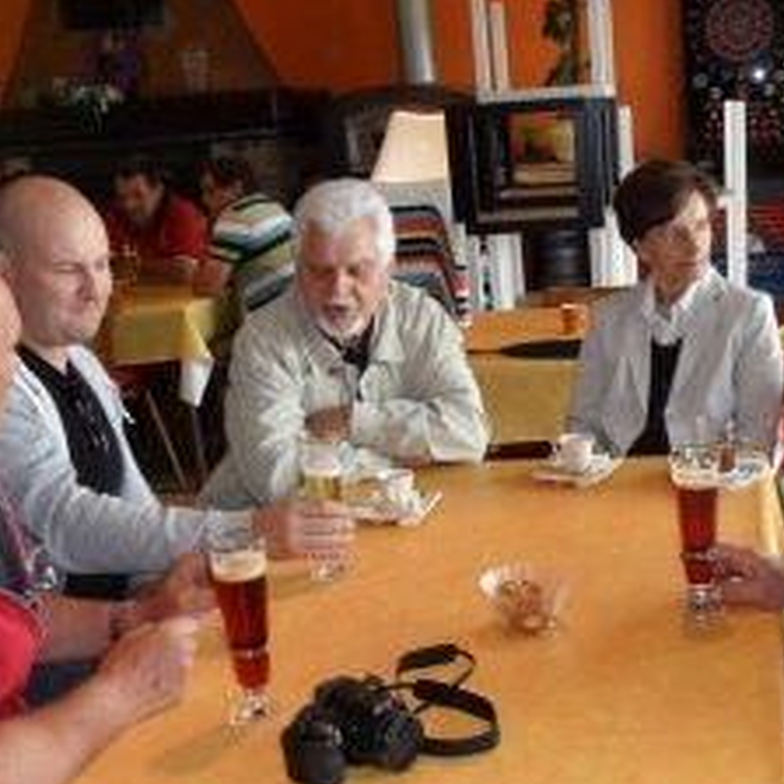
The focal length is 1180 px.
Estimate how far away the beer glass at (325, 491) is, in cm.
198.4
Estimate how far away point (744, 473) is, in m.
2.113
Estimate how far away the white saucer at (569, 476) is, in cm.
211.7
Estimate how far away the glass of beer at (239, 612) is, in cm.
135.4
